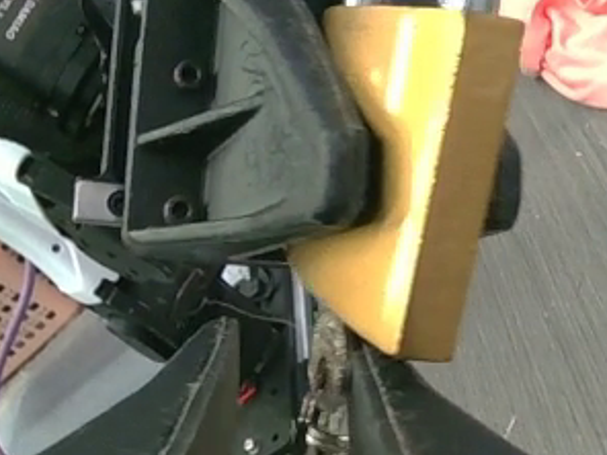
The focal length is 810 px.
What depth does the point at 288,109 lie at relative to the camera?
0.12 metres

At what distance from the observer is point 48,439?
33.22 inches

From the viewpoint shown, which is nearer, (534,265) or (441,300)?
(441,300)

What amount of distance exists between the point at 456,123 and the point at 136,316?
438 millimetres

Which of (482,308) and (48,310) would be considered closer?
(482,308)

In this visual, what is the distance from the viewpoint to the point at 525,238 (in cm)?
47.8

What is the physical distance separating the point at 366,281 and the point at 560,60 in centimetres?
45.2

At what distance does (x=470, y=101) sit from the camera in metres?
0.10

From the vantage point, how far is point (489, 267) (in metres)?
0.49

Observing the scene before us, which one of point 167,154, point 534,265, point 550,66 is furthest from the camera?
point 550,66

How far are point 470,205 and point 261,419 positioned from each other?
1.566ft

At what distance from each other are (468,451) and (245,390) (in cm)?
51.0

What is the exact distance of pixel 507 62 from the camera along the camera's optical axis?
0.10 meters

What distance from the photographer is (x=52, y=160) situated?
0.31 meters

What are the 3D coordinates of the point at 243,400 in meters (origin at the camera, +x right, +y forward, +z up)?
(-0.043, 0.578, -0.125)

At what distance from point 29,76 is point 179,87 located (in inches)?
3.95

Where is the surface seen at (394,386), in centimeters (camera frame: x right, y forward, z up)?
(1.2, 10.7, -2.1)

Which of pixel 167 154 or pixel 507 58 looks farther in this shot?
pixel 167 154

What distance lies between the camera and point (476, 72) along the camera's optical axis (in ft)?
0.32

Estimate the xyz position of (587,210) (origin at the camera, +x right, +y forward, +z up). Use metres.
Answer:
(0.160, 0.453, 0.010)

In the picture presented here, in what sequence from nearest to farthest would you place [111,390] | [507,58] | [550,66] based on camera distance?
[507,58]
[550,66]
[111,390]

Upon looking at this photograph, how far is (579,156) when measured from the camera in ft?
1.58

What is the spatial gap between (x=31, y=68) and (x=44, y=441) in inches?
26.75
